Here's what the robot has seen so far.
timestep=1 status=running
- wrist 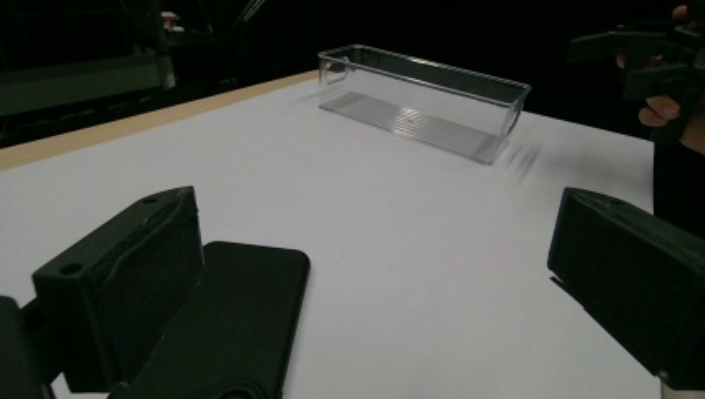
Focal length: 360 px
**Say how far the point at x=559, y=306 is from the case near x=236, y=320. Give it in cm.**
21.0 cm

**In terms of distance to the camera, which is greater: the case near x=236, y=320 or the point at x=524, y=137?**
the point at x=524, y=137

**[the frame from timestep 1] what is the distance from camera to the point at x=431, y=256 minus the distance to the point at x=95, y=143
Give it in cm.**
-13.9 cm

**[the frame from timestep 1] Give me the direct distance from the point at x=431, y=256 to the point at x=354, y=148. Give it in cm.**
18.7 cm

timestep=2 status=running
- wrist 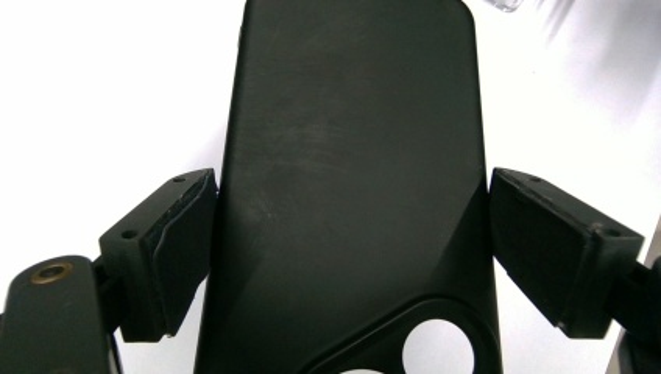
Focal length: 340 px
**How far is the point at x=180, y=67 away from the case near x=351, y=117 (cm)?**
19.4 cm

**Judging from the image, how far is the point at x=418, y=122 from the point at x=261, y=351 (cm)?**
7.0 cm

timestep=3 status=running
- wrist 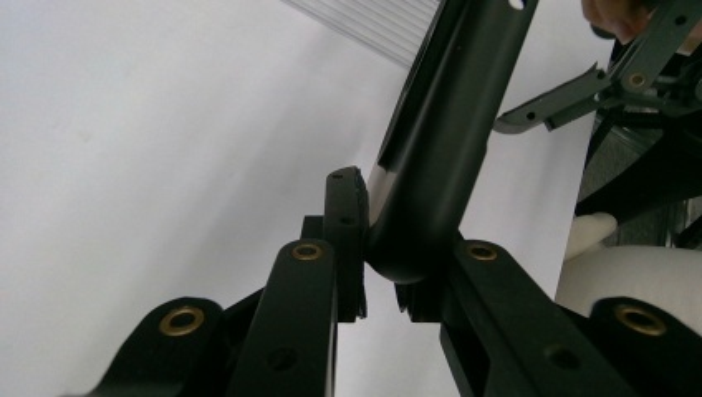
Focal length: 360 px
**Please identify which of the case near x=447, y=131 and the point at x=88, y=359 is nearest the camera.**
the case near x=447, y=131

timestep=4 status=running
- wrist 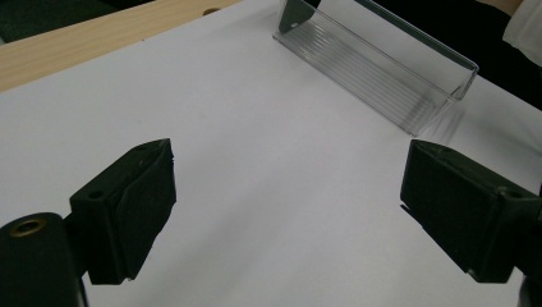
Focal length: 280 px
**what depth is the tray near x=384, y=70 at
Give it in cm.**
41.7 cm

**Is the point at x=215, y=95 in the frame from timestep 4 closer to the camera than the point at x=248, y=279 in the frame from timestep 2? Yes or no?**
no

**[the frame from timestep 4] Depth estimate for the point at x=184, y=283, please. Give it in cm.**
21.1 cm

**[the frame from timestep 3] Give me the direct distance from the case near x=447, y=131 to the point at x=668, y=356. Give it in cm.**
5.2 cm

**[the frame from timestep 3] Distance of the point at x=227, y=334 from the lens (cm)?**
6.6 cm

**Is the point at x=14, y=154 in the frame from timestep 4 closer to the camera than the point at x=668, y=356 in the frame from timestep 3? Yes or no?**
no

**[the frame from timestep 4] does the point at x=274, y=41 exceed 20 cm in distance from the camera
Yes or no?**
yes

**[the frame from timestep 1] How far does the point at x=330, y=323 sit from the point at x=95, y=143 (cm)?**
37.2 cm

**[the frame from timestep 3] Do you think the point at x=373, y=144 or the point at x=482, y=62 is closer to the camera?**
the point at x=482, y=62

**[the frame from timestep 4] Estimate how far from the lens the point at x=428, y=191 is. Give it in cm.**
8.5 cm

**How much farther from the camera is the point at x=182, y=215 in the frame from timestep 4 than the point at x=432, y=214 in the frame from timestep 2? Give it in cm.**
15.2 cm

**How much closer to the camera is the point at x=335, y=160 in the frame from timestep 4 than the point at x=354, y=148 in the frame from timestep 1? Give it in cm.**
10.9 cm

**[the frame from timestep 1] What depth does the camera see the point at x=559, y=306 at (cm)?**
24.3 cm

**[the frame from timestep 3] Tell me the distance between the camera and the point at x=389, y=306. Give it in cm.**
24.9 cm

